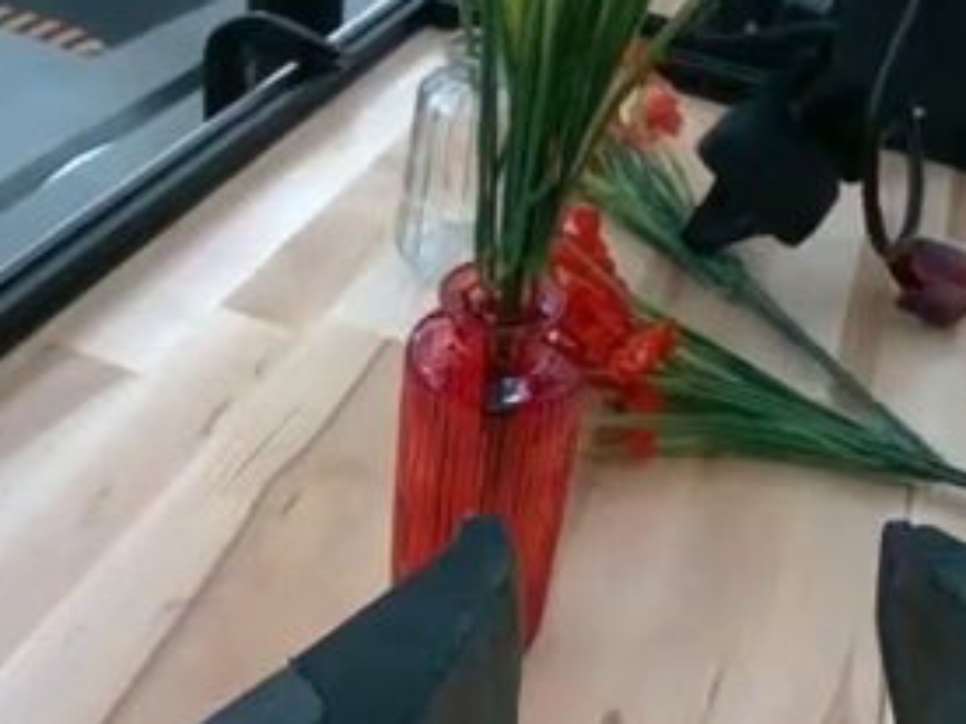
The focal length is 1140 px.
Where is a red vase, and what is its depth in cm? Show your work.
Position in the image: (495, 382)
Endpoints: (399, 447), (573, 463)
Span in the image = √((573 - 399)² + (463 - 447)²) = 175 px
Actual span ≈ 5.1 cm
Depth = focal length × actual span / span in the image = 1140 × 5.1 / 175 = 33.2 cm
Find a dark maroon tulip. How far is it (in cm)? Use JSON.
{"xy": [929, 267], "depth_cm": 55.5}
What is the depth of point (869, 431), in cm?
47.4
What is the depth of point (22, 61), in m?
2.36
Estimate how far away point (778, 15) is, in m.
0.49
